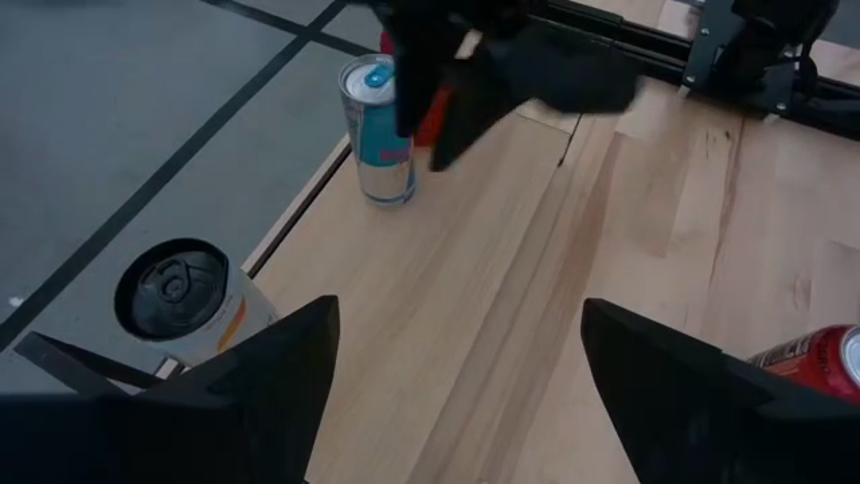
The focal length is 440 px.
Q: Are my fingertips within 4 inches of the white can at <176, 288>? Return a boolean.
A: false
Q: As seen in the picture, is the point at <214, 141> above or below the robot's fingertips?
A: above
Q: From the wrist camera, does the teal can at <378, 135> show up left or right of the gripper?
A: left
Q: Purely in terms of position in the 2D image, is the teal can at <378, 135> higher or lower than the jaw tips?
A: higher
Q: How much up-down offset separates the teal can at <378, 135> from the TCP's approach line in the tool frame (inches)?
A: up 0.9 inches
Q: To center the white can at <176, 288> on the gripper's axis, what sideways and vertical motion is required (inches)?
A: left 5.3 inches and down 1.4 inches
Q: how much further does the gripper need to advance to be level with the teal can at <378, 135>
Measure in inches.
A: 9.6 inches
